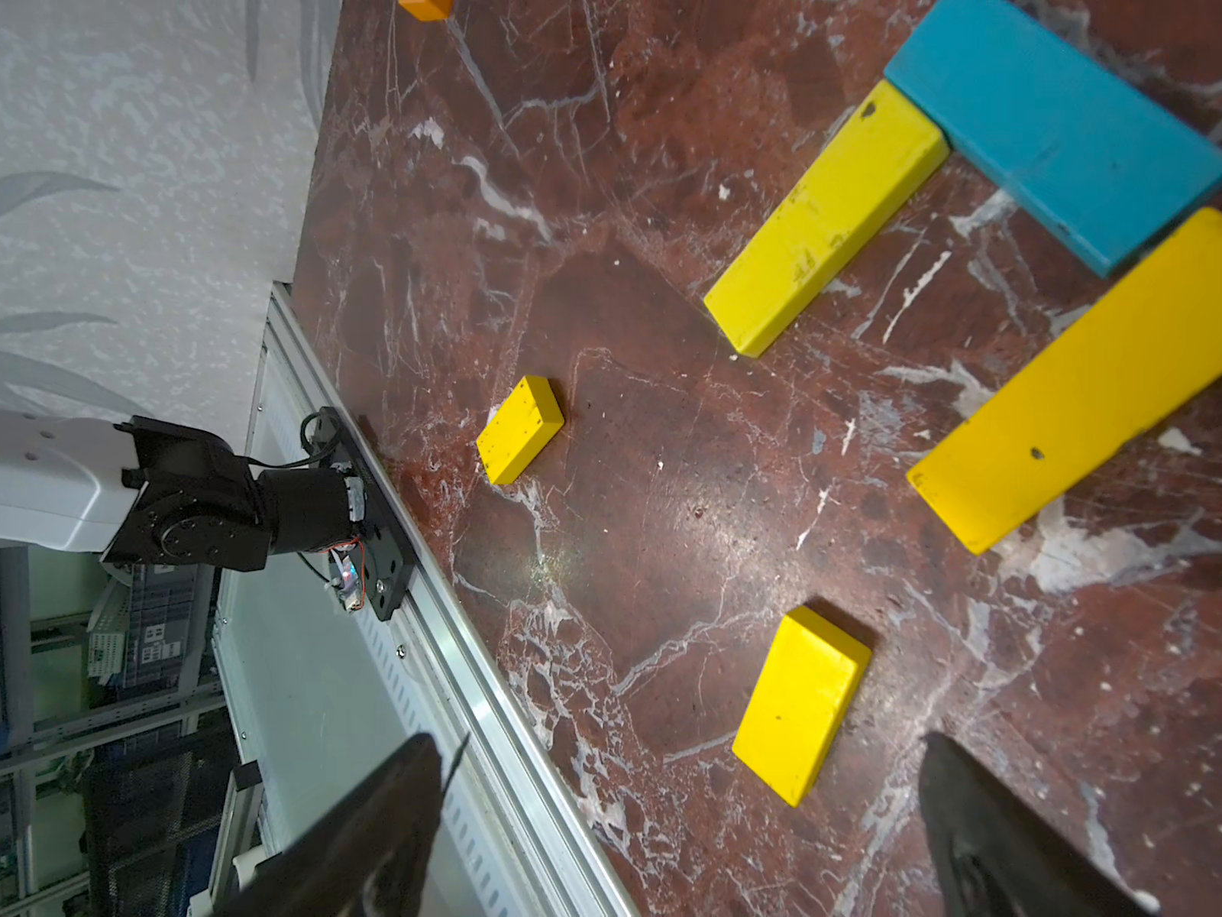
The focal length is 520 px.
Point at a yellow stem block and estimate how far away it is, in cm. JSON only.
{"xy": [527, 422], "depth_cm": 28.1}
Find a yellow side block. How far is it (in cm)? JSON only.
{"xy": [1220, 291], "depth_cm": 12.0}
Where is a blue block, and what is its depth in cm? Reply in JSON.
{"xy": [1092, 157], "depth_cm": 13.4}
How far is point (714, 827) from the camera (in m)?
0.229
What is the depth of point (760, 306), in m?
0.193
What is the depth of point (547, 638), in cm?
29.7
